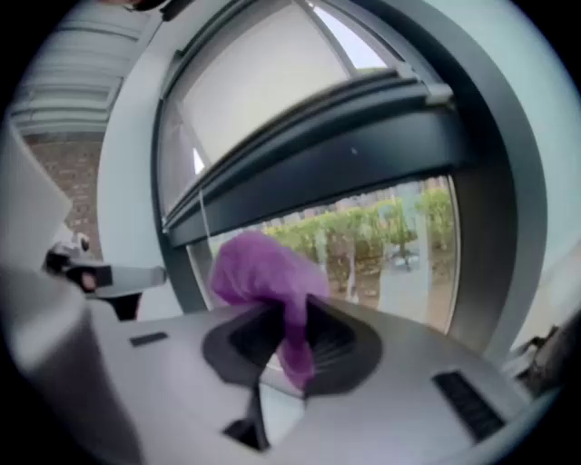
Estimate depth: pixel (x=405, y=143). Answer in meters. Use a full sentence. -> The distance between the lens and pixel (x=405, y=143) is 0.104 m.
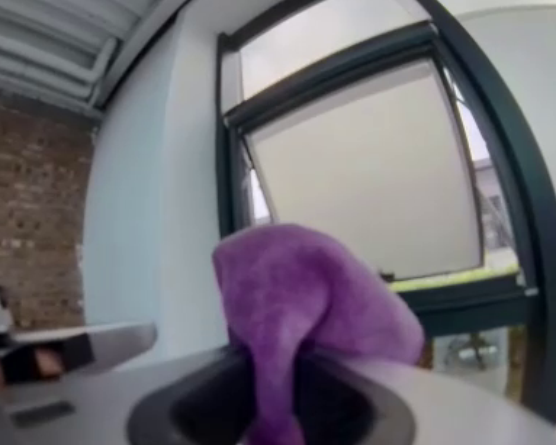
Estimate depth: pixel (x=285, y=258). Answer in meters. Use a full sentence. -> The distance between the lens and pixel (x=285, y=258) is 0.098 m.
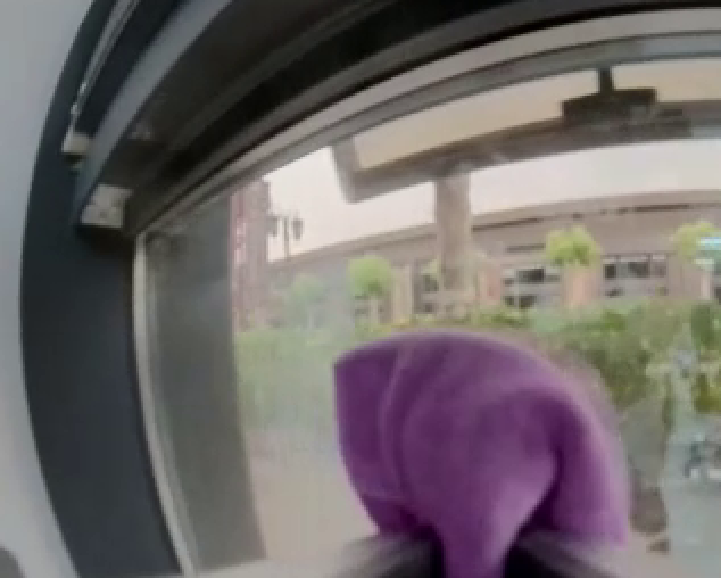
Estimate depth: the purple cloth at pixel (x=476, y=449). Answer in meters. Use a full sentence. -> The distance between the lens and the purple cloth at pixel (x=476, y=449) is 0.077 m.
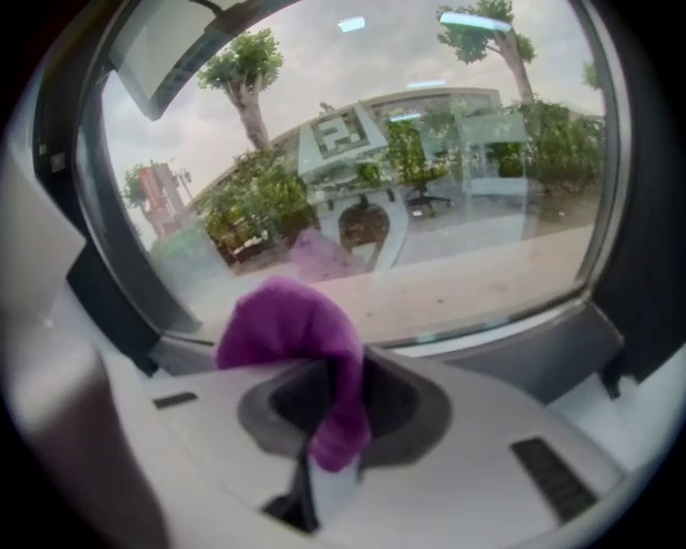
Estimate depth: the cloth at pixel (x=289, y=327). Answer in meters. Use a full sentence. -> The distance between the lens and the cloth at pixel (x=289, y=327) is 0.097 m.
